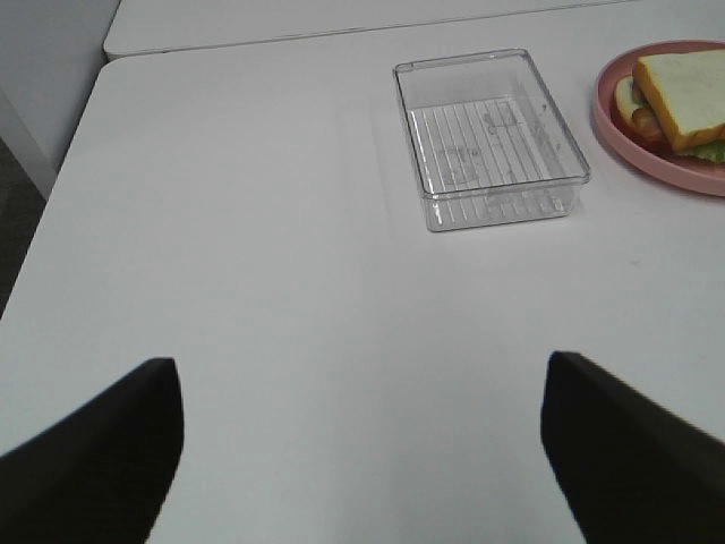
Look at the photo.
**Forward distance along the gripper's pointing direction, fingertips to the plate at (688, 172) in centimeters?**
35

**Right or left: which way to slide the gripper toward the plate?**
right

